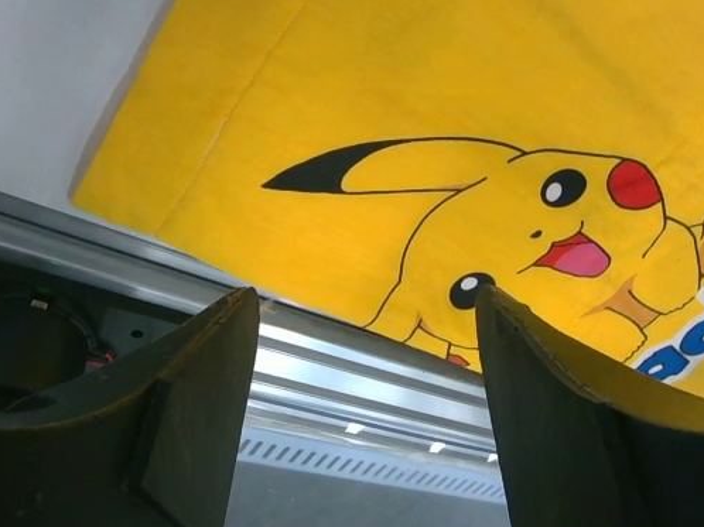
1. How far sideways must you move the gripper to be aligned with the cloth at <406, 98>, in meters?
Right 0.018 meters
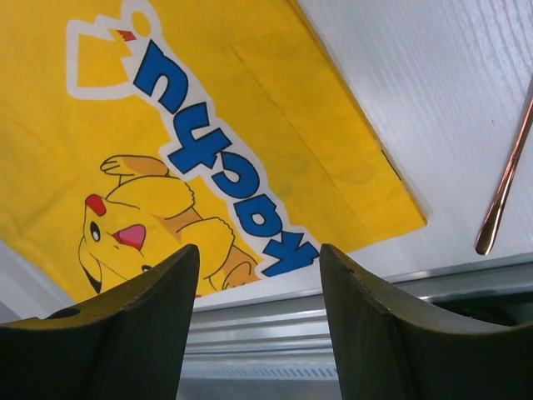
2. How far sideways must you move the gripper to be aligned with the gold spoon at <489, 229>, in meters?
Right 0.167 meters
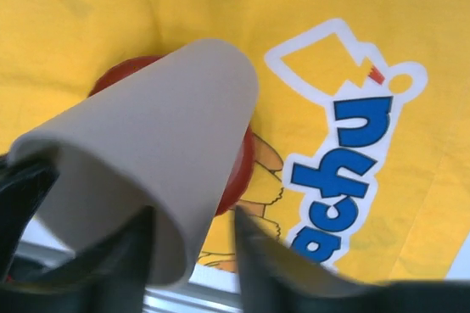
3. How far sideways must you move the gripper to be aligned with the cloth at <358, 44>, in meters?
Right 0.123 meters
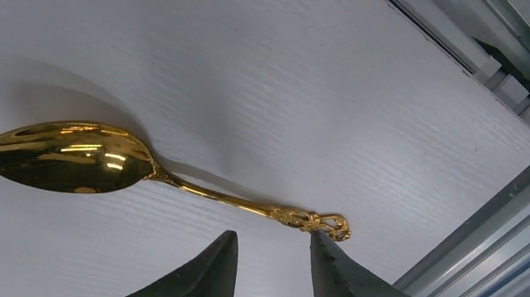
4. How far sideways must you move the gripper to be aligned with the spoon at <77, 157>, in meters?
Left 0.074 meters
